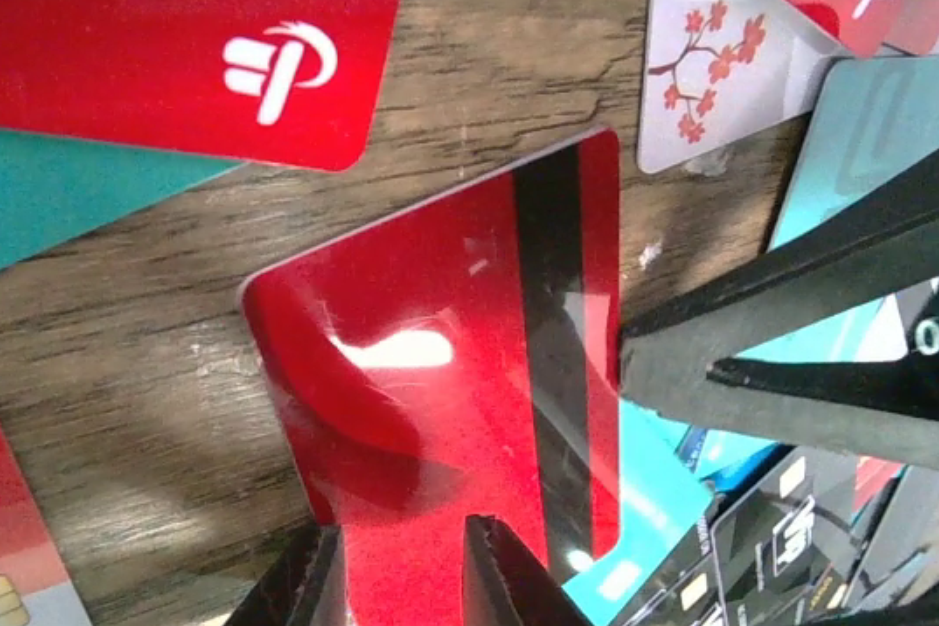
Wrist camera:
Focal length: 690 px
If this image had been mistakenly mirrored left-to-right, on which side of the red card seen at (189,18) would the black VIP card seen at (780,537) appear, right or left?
left
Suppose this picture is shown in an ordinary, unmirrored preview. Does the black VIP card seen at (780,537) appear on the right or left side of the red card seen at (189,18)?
right
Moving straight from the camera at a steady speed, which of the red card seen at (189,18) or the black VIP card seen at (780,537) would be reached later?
the black VIP card
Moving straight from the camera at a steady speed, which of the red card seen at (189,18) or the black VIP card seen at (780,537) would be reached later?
the black VIP card
